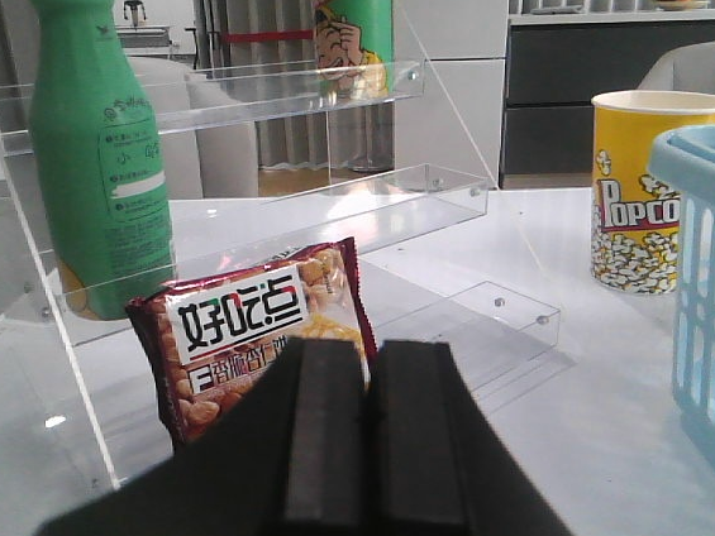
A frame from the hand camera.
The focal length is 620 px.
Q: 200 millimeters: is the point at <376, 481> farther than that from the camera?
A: Nope.
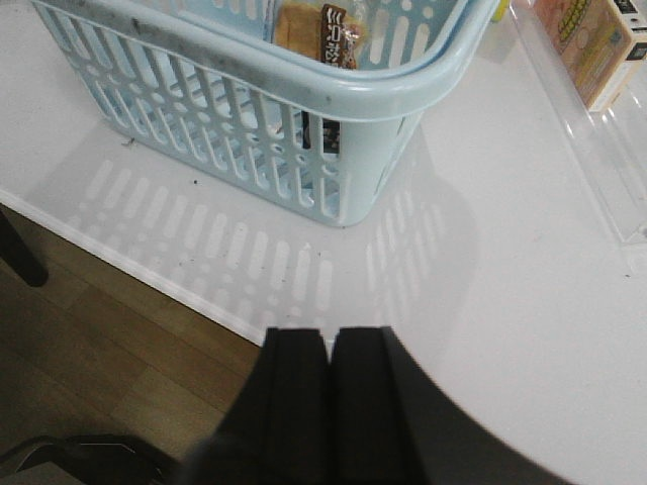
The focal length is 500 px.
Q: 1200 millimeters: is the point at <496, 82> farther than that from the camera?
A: Nope.
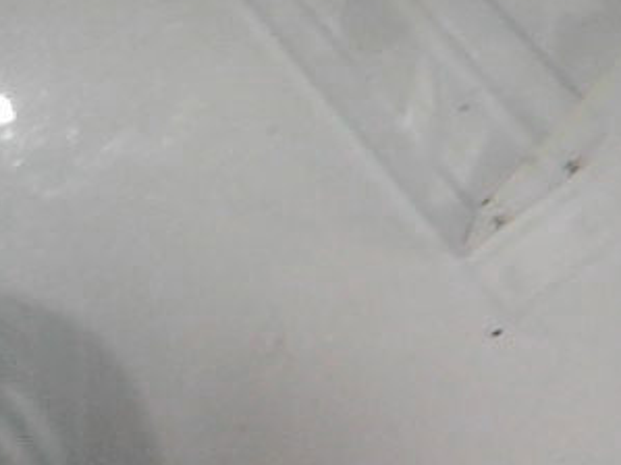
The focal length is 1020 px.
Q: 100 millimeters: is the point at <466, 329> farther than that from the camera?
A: Yep.
